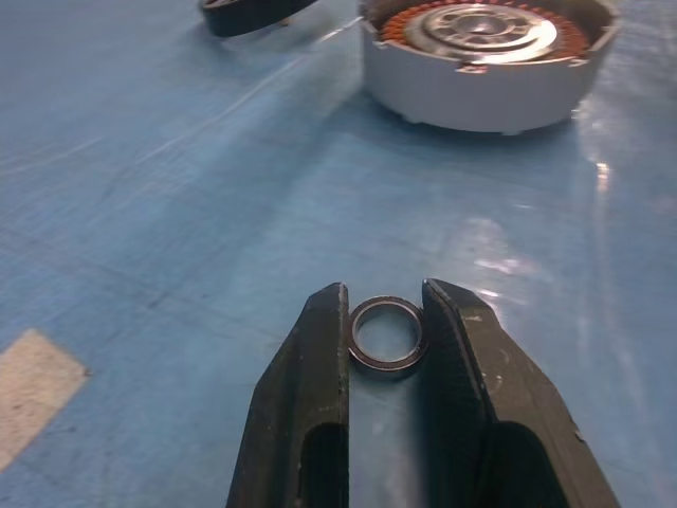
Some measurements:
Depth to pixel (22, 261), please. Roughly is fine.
132 mm

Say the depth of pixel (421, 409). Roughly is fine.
93 mm

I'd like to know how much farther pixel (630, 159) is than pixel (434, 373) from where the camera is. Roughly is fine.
56 mm

